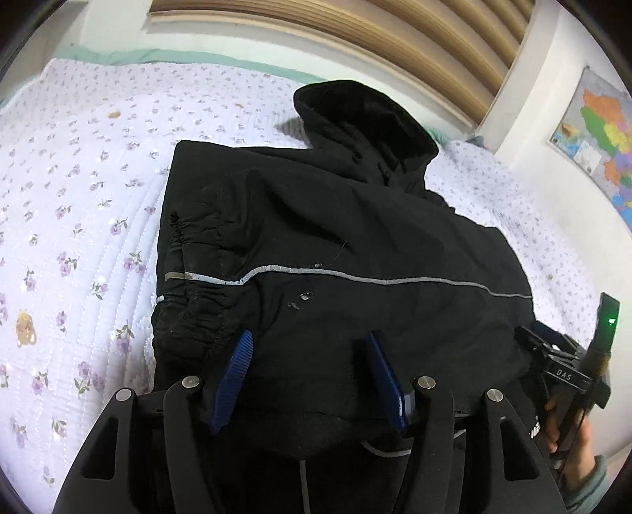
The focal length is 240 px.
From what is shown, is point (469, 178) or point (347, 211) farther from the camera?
point (469, 178)

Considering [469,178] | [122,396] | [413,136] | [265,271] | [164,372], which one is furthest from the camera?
[469,178]

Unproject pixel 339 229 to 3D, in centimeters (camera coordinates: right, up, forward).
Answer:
(1.8, 2.6, 15.8)

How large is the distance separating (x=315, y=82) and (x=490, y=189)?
69.0 centimetres

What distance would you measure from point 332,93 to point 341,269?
0.346 meters

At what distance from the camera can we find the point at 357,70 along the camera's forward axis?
62.9cm

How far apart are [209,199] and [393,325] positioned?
0.140 metres

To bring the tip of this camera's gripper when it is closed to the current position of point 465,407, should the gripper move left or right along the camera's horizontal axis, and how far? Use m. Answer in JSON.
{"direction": "right", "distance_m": 0.052}

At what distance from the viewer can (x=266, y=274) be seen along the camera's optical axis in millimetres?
135

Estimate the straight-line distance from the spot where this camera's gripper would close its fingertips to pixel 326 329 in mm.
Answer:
8

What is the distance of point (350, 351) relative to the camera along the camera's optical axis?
5.03 inches

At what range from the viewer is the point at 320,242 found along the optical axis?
0.514ft

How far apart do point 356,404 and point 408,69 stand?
0.973 metres

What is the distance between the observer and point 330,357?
0.403 feet

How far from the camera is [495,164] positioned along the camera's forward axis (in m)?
0.681

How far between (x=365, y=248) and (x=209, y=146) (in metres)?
0.149

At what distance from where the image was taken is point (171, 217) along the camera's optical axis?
12.9 cm

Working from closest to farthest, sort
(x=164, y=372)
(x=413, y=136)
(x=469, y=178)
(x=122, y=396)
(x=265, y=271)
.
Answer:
(x=122, y=396) → (x=164, y=372) → (x=265, y=271) → (x=413, y=136) → (x=469, y=178)

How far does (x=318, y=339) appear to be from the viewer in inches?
5.04

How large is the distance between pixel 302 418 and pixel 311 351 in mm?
36

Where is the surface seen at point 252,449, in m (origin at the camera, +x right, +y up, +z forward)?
(-0.027, -0.083, 0.087)

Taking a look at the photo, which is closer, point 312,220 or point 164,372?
point 164,372

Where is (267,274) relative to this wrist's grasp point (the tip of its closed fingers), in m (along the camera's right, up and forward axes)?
(-0.025, 0.031, 0.005)

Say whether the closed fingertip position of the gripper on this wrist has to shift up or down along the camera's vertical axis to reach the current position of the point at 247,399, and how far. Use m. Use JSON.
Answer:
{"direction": "down", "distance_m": 0.027}

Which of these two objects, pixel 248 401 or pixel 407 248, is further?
pixel 407 248

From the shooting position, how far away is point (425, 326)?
0.515 feet

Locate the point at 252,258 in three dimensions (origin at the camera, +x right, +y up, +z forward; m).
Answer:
(-0.034, 0.006, 0.137)
